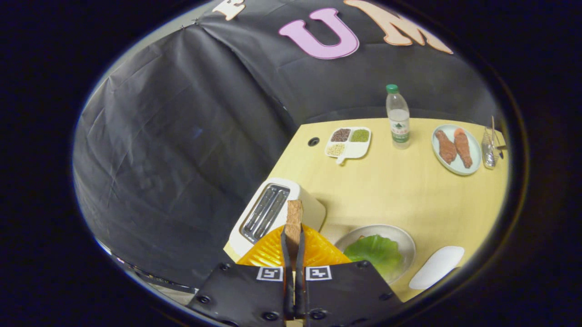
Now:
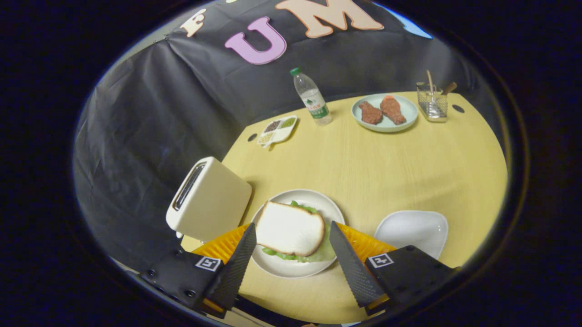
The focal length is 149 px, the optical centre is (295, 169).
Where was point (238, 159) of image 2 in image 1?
[299, 167]
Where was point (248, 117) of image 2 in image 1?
[305, 115]
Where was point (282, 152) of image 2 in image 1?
[356, 171]
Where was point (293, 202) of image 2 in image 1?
[377, 235]
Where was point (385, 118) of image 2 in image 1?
[458, 157]
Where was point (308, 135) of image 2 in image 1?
[385, 157]
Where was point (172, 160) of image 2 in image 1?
[215, 156]
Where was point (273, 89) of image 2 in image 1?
[340, 90]
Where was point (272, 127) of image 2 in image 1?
[340, 136]
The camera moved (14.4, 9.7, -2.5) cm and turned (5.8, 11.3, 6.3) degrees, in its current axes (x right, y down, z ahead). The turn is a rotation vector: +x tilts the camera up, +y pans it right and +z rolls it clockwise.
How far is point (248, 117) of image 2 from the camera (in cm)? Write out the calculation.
In image 1: (305, 115)
Lens distortion: too large to triangulate
Depth by eye ≈ 81.8 cm
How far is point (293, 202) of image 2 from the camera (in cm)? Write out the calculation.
In image 1: (377, 235)
Lens distortion: too large to triangulate
Depth by eye ≈ 29.0 cm
